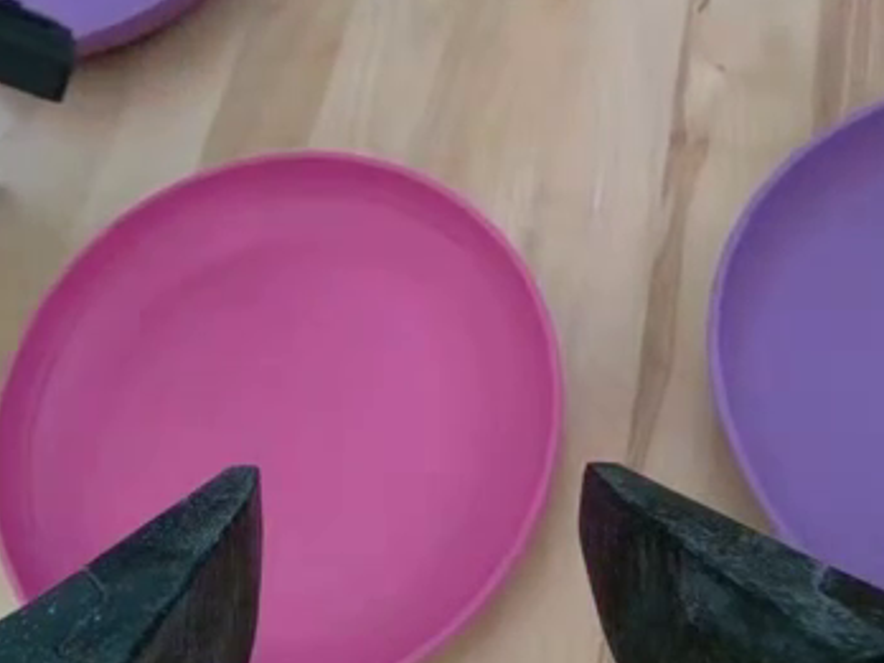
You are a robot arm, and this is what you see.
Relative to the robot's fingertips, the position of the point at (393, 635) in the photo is lower.
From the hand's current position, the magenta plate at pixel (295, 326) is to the left.
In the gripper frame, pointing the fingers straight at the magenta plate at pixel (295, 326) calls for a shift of 30 mm left and 31 mm down.
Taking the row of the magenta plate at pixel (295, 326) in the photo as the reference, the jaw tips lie below it.
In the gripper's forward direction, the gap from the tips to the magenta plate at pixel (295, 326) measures 186 mm.
